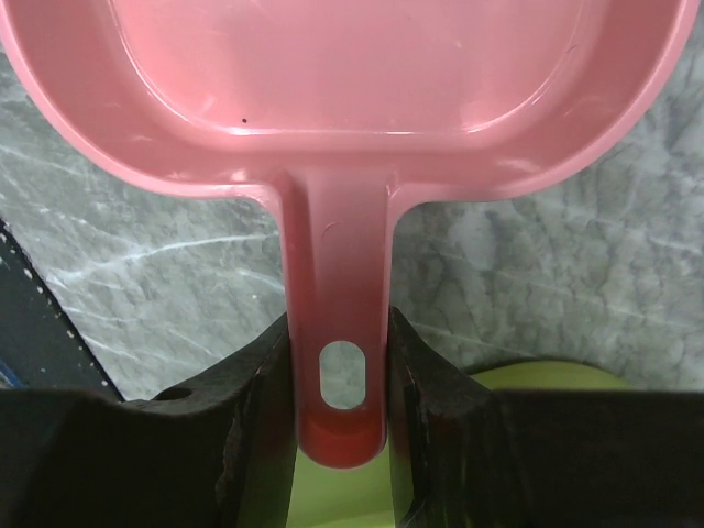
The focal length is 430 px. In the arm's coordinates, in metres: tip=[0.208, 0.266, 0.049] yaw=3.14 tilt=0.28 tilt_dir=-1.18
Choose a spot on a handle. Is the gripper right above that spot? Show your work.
Handle: at (336, 226)
Spot straight below the gripper: (344, 315)
Error right in the picture ≈ 0.002 m
Error up in the picture ≈ 0.046 m
Picture right, in the arm's axes = (cos(yaw), sin(yaw)) = (cos(3.14), sin(3.14)) = (-1.000, 0.002)
Picture up, in the arm's axes = (-sin(yaw), cos(yaw)) = (-0.002, -1.000)
Move = error right · picture right + error up · picture up = 0.002 · (-1.000, 0.002) + 0.046 · (-0.002, -1.000) = (-0.002, -0.046) m
New position = tip + move = (0.208, 0.266) + (-0.002, -0.046) = (0.206, 0.220) m
Distance to move = √((-0.002)² + (-0.046)²) = 0.046 m
Lined up (within 0.02 m)? 0.046 ≥ 0.02, so no
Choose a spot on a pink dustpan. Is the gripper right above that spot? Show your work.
Pink dustpan: at (341, 114)
Spot straight below the gripper: (344, 315)
Error right in the picture ≈ -0.001 m
Error up in the picture ≈ 0.065 m
Picture right, in the arm's axes = (cos(yaw), sin(yaw)) = (cos(3.14), sin(3.14)) = (-1.000, 0.002)
Picture up, in the arm's axes = (-sin(yaw), cos(yaw)) = (-0.002, -1.000)
Move = error right · picture right + error up · picture up = -0.001 · (-1.000, 0.002) + 0.065 · (-0.002, -1.000) = (0.001, -0.065) m
New position = tip + move = (0.208, 0.266) + (0.001, -0.065) = (0.209, 0.201) m
Distance to move = √(0.001² + (-0.065)²) = 0.065 m
Lined up (within 0.02 m)? 0.065 ≥ 0.02, so no
